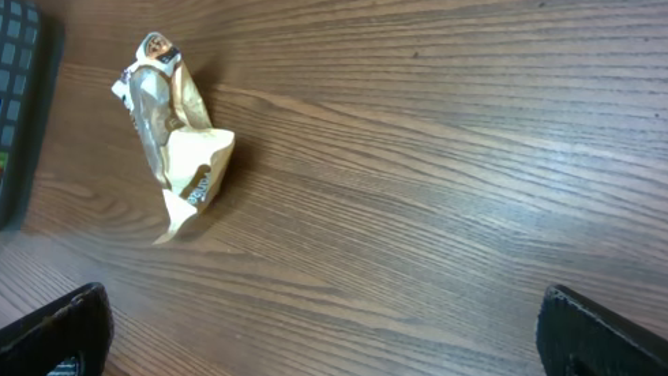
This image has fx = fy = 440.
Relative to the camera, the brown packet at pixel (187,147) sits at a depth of 41.1 cm.
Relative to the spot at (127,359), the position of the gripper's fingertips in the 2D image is higher.
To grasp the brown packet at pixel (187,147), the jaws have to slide left.
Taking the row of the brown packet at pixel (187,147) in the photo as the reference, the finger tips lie below it.
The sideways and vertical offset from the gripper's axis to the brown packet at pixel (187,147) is 12.7 cm to the left and 10.0 cm down.
